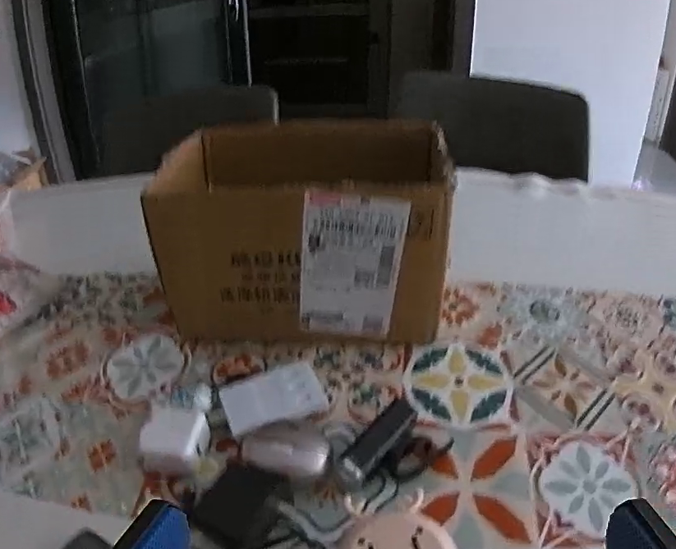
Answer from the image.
Input: How far into the scene is the surface at (x=20, y=356), counting from the camera (millimetres)? Roughly is fine.
Output: 457
Input: How far into the scene is the surface at (x=168, y=92), counting from the camera (millimetres)? Roughly is fine.
Output: 1703
Input: How far into the scene is the surface at (x=206, y=272), counting from the camera (millimetres)? Roughly is fine.
Output: 403
Input: How far into the scene is the surface at (x=479, y=482), counting from the camera (millimetres)? Roughly is fine.
Output: 316
Input: How far into the scene is the surface at (x=301, y=67), counting from the camera (millimetres)? Roughly is fine.
Output: 3320
Input: How far into the scene is the surface at (x=135, y=322), counting from the camera (millimetres)? Roughly is fine.
Output: 487
Input: I'd like the distance from the camera to the surface at (x=98, y=130). Answer in millimetres. Roughly is fine.
Output: 1813
